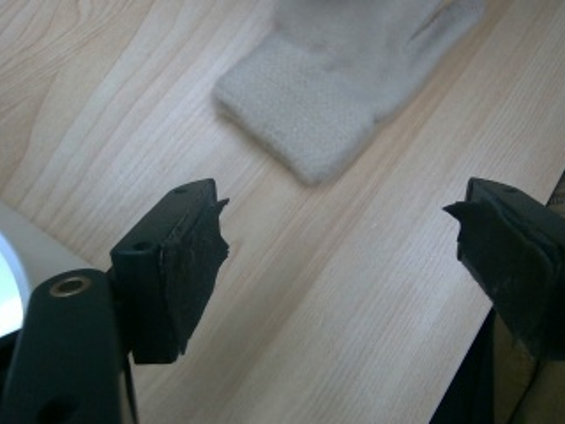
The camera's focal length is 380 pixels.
**Question:** Okay, the point at x=542, y=140 versus the point at x=0, y=386: which one's closer to the camera? Reply in plain English.
**Answer:** The point at x=0, y=386 is closest.

**Question:** Okay, the point at x=468, y=265 versus the point at x=149, y=108: which one's closer to the camera? Reply in plain English.
**Answer:** The point at x=468, y=265 sits closer.

**Question:** From where this photo was taken, how far away is the point at x=387, y=124, in inches? Reply in plain English.
**Answer:** 8.5 in from the camera.

